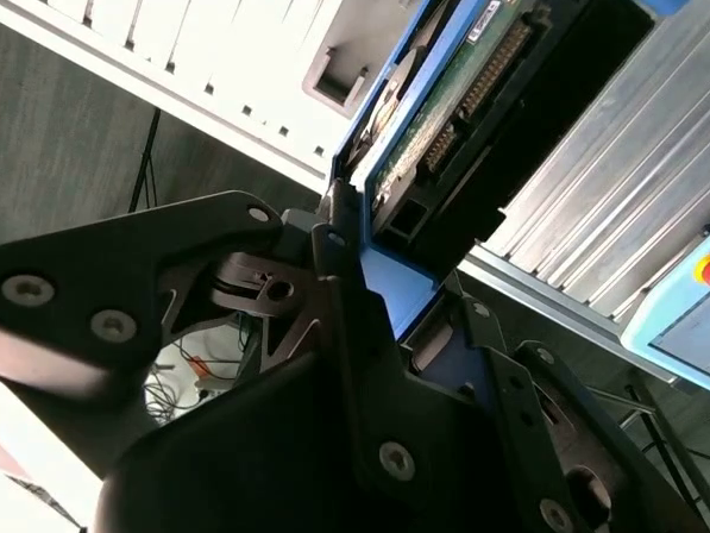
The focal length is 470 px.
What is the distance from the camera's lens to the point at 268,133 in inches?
18.46

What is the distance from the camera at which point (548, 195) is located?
489 mm

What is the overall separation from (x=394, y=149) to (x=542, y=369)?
0.08 metres

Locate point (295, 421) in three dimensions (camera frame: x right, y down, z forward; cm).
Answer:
(-0.9, 2.3, 7.1)

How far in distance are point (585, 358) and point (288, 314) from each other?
1.71 meters

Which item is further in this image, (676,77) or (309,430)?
(676,77)

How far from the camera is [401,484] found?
0.06 metres

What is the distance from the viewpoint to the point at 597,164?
0.47m

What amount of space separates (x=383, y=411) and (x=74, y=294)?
0.166ft

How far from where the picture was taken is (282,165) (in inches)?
19.01

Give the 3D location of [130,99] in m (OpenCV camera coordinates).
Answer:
(-0.606, -0.451, 1.255)

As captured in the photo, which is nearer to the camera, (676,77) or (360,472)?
(360,472)

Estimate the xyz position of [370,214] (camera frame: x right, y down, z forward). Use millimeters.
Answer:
(4, -15, 136)

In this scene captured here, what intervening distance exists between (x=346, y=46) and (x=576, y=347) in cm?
145.5

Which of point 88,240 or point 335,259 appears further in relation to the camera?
point 335,259

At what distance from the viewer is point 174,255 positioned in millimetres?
87

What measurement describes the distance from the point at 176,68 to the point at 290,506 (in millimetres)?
466

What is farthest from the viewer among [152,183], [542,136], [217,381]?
[217,381]

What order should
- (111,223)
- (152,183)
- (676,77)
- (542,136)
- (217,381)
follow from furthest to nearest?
(217,381) > (152,183) > (676,77) > (542,136) > (111,223)

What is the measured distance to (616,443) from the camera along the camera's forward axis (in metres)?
0.10

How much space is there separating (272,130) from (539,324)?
1318mm

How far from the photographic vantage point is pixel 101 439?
6.4 centimetres

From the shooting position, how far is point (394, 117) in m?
0.16
